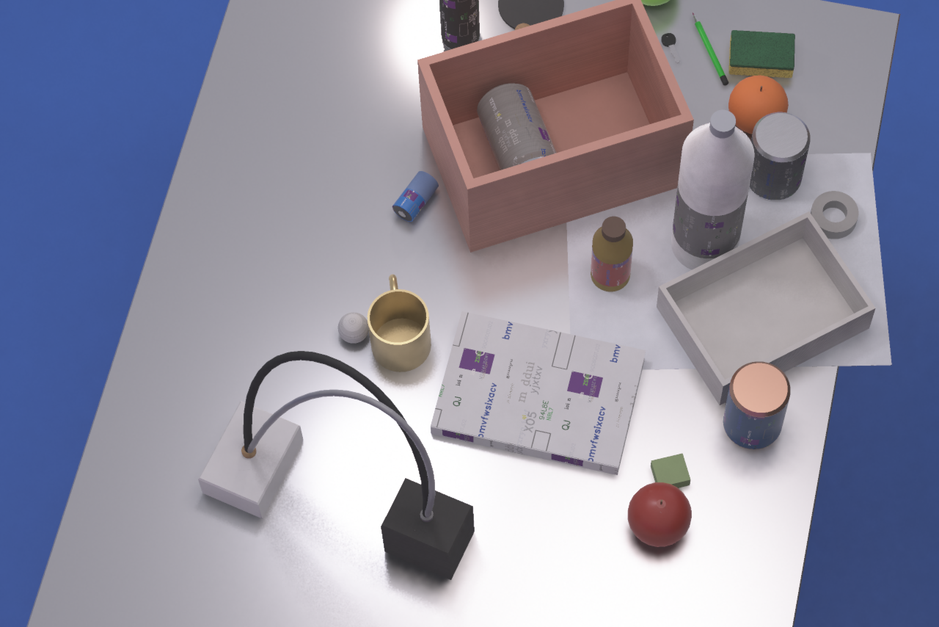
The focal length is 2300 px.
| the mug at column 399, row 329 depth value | 2.96 m |
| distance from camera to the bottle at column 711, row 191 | 2.79 m |
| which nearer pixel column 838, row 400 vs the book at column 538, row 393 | the book at column 538, row 393 |
